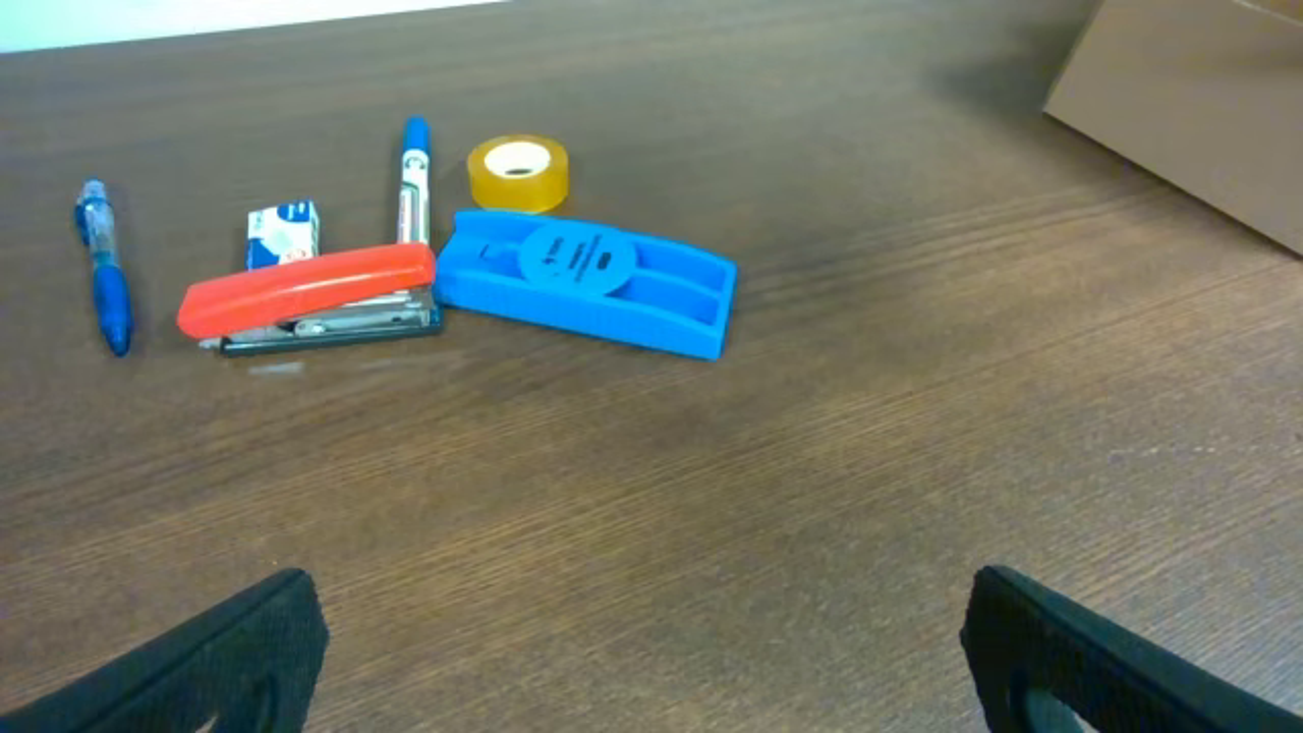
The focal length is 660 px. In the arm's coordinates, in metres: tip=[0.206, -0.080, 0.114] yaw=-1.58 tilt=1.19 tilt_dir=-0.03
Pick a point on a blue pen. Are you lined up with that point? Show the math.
Blue pen: at (92, 212)
Going straight down, the gripper lands: below the image
Offset right in the image: about -0.275 m
Offset up in the image: about 0.234 m
Image right, in the arm's axes = (cos(yaw), sin(yaw)) = (cos(-1.58), sin(-1.58)) = (-0.009, -1.000)
Image up, in the arm's axes = (-sin(yaw), cos(yaw)) = (1.000, -0.009)
Move = offset right * image right + offset up * image up = -0.275 * (-0.009, -1.000) + 0.234 * (1.000, -0.009) = (0.236, 0.273) m
New position = tip + move = (0.206, -0.080) + (0.236, 0.273) = (0.442, 0.193) m
Length of the move = sqrt(0.236^2 + 0.273^2) = 0.361 m
Lined up (within 0.02 m)? 0.361 >= 0.02, so no
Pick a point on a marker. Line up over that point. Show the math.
Marker: at (414, 194)
Going straight down, the gripper lands: below the image
Offset right in the image: about -0.121 m
Offset up in the image: about 0.260 m
Image right, in the arm's axes = (cos(yaw), sin(yaw)) = (cos(-1.58), sin(-1.58)) = (-0.009, -1.000)
Image up, in the arm's axes = (-sin(yaw), cos(yaw)) = (1.000, -0.009)
Move = offset right * image right + offset up * image up = -0.121 * (-0.009, -1.000) + 0.260 * (1.000, -0.009) = (0.261, 0.119) m
New position = tip + move = (0.206, -0.080) + (0.261, 0.119) = (0.467, 0.039) m
Length of the move = sqrt(0.261^2 + 0.119^2) = 0.287 m
Lined up to begin with (within 0.02 m)? 0.287 >= 0.02, so no
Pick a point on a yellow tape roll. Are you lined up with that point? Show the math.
Yellow tape roll: at (518, 163)
Going straight down, the gripper lands: below the image
Offset right in the image: about -0.071 m
Offset up in the image: about 0.287 m
Image right, in the arm's axes = (cos(yaw), sin(yaw)) = (cos(-1.58), sin(-1.58)) = (-0.009, -1.000)
Image up, in the arm's axes = (-sin(yaw), cos(yaw)) = (1.000, -0.009)
Move = offset right * image right + offset up * image up = -0.071 * (-0.009, -1.000) + 0.287 * (1.000, -0.009) = (0.288, 0.068) m
New position = tip + move = (0.206, -0.080) + (0.288, 0.068) = (0.494, -0.012) m
Length of the move = sqrt(0.288^2 + 0.068^2) = 0.296 m
Lined up (within 0.02 m)? 0.296 >= 0.02, so no
